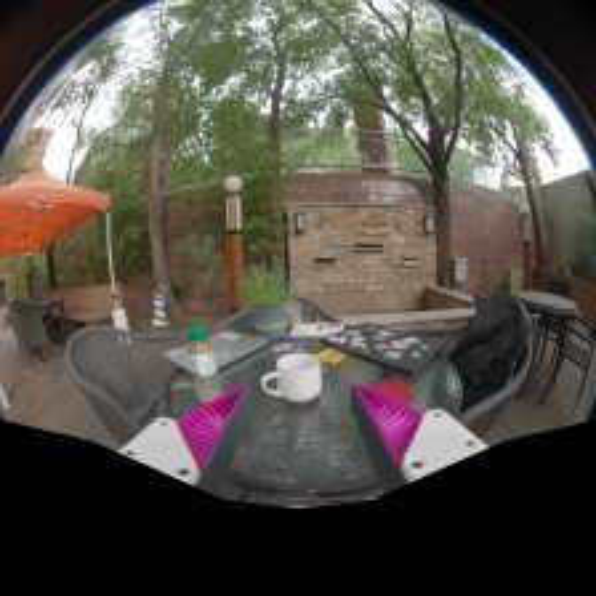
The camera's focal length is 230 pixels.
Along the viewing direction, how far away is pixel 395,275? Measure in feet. 12.9
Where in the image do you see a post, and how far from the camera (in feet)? 235,240, 8.4 ft
